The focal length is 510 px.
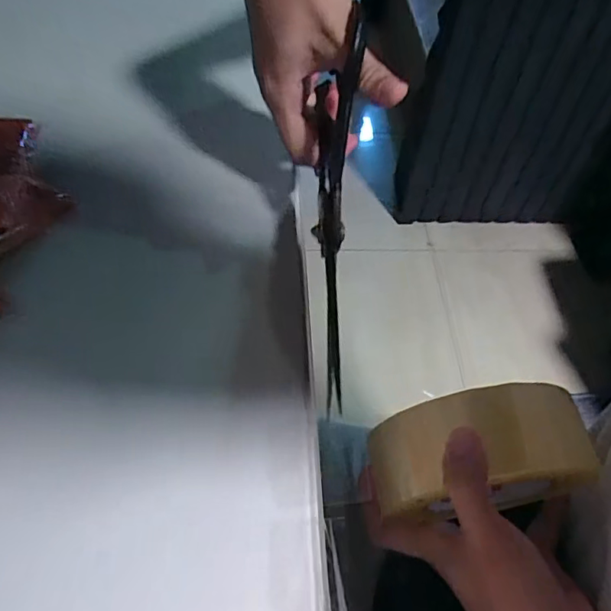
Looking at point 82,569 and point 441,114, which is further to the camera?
point 441,114

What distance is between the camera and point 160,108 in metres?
0.44

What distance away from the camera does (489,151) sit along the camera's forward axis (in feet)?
4.40

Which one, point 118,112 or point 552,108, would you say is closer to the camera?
point 118,112

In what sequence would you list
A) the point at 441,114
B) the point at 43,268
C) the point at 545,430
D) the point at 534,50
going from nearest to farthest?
the point at 545,430 < the point at 43,268 < the point at 534,50 < the point at 441,114

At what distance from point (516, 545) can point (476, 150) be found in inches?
49.73

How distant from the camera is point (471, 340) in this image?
1361mm

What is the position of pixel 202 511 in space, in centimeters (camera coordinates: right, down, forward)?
(-5.2, 10.4, 25.5)

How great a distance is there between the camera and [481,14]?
1049 millimetres

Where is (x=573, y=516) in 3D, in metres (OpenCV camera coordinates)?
(0.175, 0.137, 0.324)

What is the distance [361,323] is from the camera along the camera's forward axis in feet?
4.51

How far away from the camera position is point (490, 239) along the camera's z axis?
4.657ft

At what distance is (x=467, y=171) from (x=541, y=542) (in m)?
1.21

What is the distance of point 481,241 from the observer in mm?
1418

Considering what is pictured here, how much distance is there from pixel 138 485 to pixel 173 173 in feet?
0.78

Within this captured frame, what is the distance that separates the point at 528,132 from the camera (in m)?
1.29

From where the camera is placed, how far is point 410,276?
4.575 feet

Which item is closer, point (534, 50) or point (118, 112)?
point (118, 112)

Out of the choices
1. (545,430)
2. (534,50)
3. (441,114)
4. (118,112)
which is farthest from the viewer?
(441,114)

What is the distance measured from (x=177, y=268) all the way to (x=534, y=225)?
134.0cm

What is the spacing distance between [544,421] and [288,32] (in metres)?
0.26

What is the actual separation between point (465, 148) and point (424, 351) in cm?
54.1

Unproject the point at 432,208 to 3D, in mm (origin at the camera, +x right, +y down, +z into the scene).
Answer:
(357, -272, 1436)
